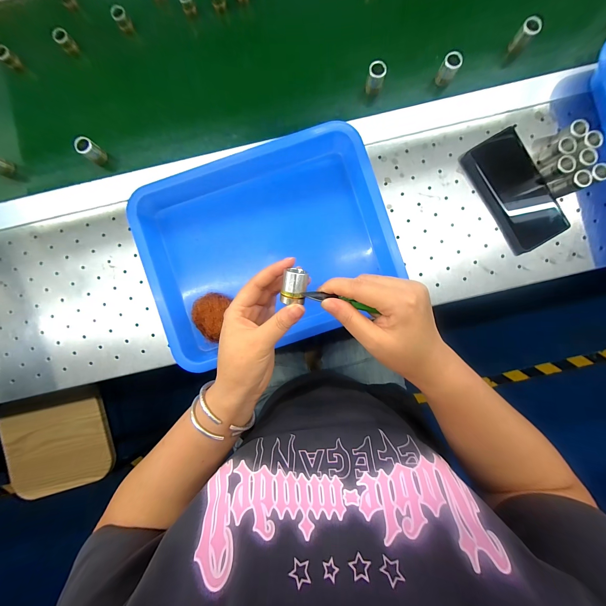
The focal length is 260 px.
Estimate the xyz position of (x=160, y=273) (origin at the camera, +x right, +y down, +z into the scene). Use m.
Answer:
(-0.193, -0.039, 0.346)

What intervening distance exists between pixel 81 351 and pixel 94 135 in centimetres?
31.6

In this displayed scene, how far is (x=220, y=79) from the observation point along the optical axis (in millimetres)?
384

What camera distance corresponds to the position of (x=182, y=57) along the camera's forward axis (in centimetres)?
38.2

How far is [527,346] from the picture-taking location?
1.012m

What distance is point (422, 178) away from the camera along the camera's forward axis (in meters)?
0.365

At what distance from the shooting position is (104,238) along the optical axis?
0.368 meters

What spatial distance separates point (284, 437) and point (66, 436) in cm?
73.3

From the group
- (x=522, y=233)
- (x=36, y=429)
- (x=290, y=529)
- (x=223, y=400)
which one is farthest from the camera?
(x=36, y=429)

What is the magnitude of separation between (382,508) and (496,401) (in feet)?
0.484

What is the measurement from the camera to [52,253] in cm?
36.7

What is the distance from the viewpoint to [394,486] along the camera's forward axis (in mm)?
213

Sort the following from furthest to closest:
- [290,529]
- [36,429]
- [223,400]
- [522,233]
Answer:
1. [36,429]
2. [522,233]
3. [223,400]
4. [290,529]

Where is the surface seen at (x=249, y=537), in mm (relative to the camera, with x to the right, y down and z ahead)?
(-38, 167, 183)

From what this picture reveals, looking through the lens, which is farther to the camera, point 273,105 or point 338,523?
point 273,105

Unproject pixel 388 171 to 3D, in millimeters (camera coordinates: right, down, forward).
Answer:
(123, -189, 367)

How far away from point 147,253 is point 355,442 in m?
0.340

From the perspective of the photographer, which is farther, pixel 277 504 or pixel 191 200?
pixel 191 200

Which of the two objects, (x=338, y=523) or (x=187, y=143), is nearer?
(x=338, y=523)

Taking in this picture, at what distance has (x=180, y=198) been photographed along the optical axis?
355 millimetres

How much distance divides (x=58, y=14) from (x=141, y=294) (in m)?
0.441

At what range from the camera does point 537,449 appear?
25.0cm

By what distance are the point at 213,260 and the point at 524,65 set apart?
1.783 feet
